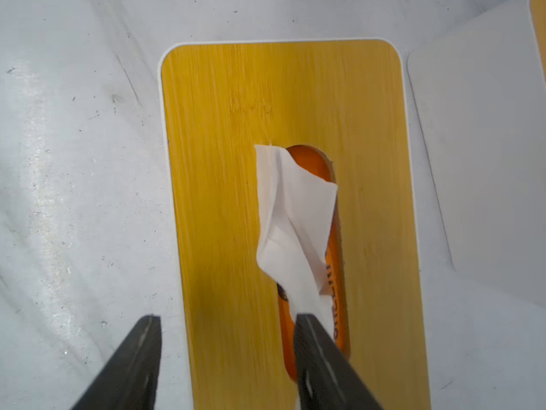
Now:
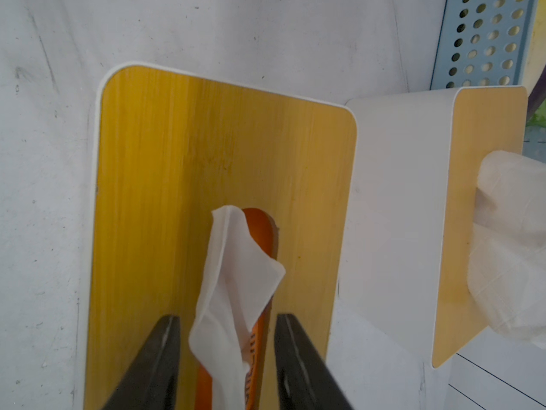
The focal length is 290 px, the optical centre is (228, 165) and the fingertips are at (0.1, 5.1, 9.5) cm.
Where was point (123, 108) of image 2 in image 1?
[177, 78]
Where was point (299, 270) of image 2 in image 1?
[364, 202]
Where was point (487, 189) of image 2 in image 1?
out of view
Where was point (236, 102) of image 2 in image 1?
[265, 55]
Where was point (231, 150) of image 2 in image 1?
[269, 96]
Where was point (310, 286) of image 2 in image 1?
[381, 218]
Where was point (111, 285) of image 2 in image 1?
[191, 219]
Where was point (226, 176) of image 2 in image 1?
[269, 119]
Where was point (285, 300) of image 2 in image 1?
[355, 234]
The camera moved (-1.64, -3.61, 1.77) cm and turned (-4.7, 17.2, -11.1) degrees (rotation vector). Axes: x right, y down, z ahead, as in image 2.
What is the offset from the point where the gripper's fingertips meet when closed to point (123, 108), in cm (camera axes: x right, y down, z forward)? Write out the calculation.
Match in image 1: (177, 78)
Lens distortion: small
Without the rotation = (177, 78) rotated by (4.7, -17.2, 11.1) degrees = (100, 23)
Shift in y = 23 − 108 = -85 px
Pixels from centre = 23 − 165 = -142 px
Depth = (focal length × move down − pixels from centre × move ahead) ÷ shift = (290 × (-3.61) − (-142) × 1.77) ÷ (-85) = (-1046.9 − (-251.34)) ÷ (-85) = -795.56 ÷ (-85) = 9.4 cm
Right of the camera = (x − centre x) × depth ÷ focal length = (123 − 228) × 9.4 ÷ 290 = -3.4 cm
Down from the camera = (y − centre y) × depth ÷ focal length = (108 − 165) × 9.4 ÷ 290 = -1.8 cm
Offset = (right, down, depth) − fingertips = (-3.4, -1.8, 9.4) − (0.1, 5.1, 9.5) = (-3.5, -6.9, -0.1) cm
Would the fingertips close on that exact spot? no
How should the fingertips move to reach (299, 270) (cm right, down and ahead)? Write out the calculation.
Match in image 1: (364, 202)
Lens distortion: small
Without the rotation = (364, 202) rotated by (4.7, -17.2, 11.1) degrees = (262, 191)
Shift in y = 191 − 270 = -79 px
Pixels from centre = 191 − 165 = 26 px
Depth = (focal length × move down − pixels from centre × move ahead) ÷ shift = (290 × (-3.61) − 26 × 1.77) ÷ (-79) = (-1046.9 − 46.02) ÷ (-79) = -1092.92 ÷ (-79) = 13.8 cm
Right of the camera ≈ 3.4 cm
Down from the camera ≈ 4.7 cm
Offset = (right, down, depth) − fingertips = (3.4, 4.7, 13.8) − (0.1, 5.1, 9.5) = (3.3, -0.4, 4.3) cm
Would the fingertips close on that exact spot? no
